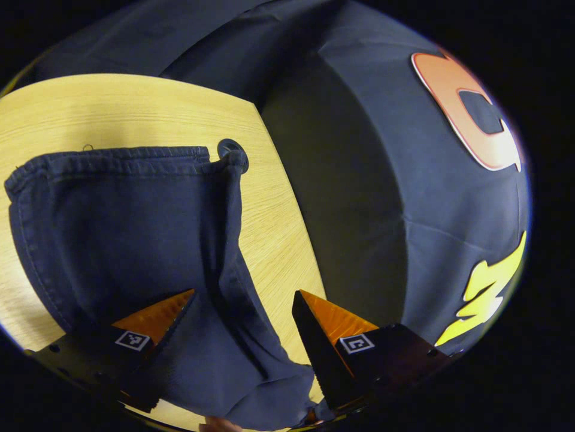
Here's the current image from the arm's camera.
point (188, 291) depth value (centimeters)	11.8
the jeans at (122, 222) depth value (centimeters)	9.1
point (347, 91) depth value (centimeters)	22.6
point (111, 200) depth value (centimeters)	8.6
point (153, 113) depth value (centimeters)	12.8
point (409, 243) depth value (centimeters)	26.9
